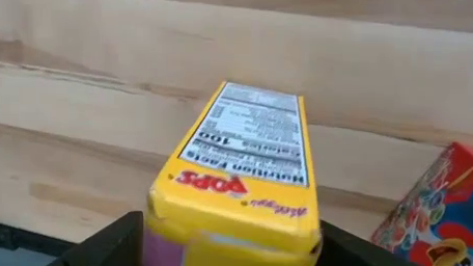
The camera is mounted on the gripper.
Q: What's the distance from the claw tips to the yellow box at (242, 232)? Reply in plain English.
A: About 3.5 cm straight-line.
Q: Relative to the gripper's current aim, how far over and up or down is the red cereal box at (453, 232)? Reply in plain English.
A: The move is 10.3 cm to the right and 1.8 cm down.
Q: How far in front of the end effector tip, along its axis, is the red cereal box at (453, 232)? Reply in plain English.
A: Approximately 3.1 cm.
